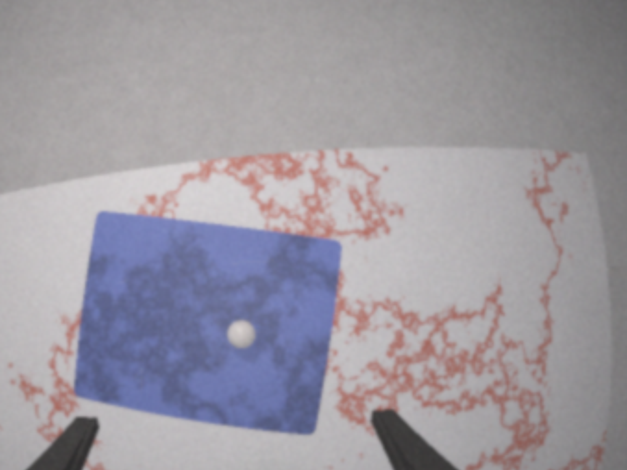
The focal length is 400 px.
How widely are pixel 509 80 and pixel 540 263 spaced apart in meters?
1.373

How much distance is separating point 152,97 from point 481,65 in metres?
1.302

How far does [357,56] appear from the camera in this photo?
4.505 ft

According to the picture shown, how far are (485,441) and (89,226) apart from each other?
0.514 metres

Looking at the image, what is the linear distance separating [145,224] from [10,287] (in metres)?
0.177

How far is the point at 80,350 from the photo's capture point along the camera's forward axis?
13.50 inches

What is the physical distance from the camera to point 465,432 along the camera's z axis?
39.8 centimetres

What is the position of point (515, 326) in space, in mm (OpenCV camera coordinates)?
(247, 102, 428)

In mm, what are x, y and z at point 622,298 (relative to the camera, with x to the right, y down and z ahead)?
(1442, 238, 1432)

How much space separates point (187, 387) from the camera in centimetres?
35.7

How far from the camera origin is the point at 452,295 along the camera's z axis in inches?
16.50

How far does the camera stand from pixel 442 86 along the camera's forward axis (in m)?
1.414

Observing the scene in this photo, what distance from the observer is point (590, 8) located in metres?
1.762

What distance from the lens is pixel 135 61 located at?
1.237 m
